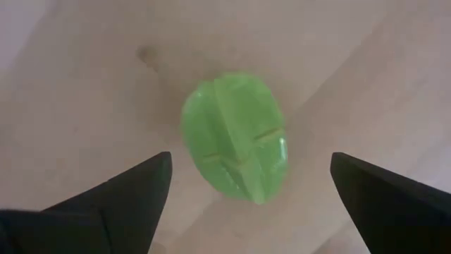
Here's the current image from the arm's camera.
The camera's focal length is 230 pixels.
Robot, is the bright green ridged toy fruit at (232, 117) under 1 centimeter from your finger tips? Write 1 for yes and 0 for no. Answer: 0
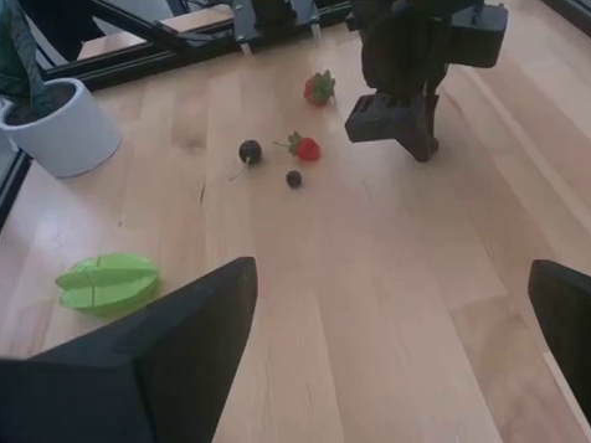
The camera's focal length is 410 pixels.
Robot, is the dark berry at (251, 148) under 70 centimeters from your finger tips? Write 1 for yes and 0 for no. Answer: 1
